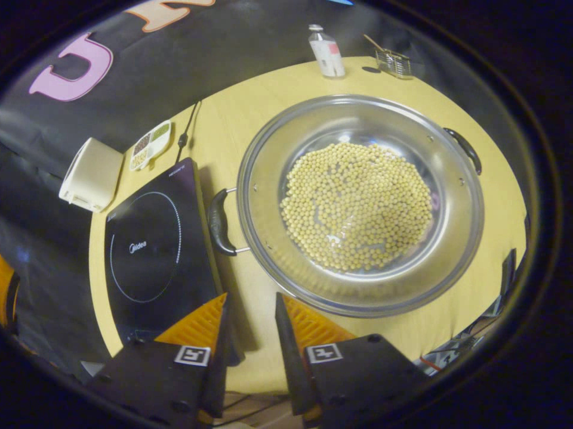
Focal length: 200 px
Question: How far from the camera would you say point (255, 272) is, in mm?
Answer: 248 millimetres.

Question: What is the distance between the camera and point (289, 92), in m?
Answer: 0.366 metres.

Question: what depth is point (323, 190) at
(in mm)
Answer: 260 millimetres.

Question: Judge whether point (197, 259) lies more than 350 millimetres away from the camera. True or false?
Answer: False.

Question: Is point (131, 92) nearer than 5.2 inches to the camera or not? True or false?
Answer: False.

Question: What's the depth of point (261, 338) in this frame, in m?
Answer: 0.212 metres.

